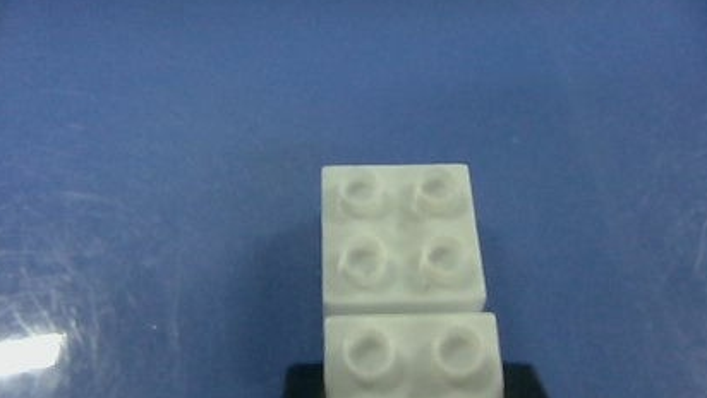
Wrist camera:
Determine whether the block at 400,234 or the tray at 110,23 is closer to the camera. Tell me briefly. I'd say the block.
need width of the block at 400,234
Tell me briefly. 1.2 inches
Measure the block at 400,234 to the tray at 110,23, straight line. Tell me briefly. ~4.4 inches
